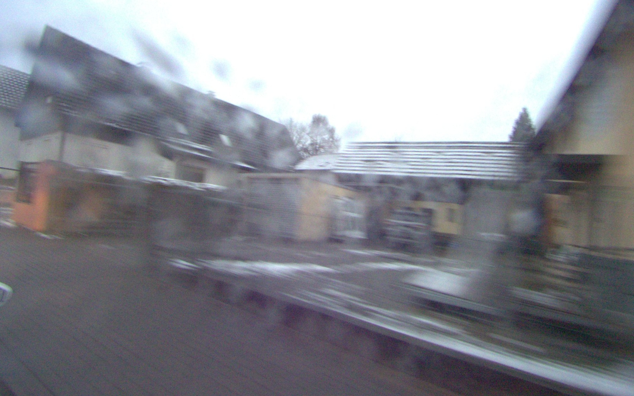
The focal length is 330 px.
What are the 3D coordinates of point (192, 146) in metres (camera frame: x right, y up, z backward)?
(-8.11, 3.72, -20.89)

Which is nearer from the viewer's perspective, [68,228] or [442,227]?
[68,228]

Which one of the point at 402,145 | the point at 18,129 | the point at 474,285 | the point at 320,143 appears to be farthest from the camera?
the point at 320,143

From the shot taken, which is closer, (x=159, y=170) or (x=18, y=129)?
(x=159, y=170)

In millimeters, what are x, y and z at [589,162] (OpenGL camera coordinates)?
(6007, 955, -7230)

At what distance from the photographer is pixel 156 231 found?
5429 mm

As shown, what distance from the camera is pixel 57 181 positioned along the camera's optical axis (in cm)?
780

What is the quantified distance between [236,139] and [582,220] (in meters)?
22.1

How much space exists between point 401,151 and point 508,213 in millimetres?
16236

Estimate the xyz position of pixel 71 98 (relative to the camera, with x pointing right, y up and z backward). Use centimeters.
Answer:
(-1254, 530, -1651)

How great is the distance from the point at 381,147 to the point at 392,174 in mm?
3088

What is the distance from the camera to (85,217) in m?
8.43

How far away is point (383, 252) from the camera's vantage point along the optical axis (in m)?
11.4

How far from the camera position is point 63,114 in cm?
1503

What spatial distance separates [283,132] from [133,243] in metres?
26.0

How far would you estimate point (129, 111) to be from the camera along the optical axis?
19034 mm

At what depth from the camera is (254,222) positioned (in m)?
4.16

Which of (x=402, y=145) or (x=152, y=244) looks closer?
(x=152, y=244)

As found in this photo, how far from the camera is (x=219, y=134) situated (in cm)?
2419

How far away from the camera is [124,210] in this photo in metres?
9.23

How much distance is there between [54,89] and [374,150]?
17.3 metres

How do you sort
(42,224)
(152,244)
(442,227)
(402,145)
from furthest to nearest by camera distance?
(402,145), (442,227), (42,224), (152,244)

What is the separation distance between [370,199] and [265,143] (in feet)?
40.7
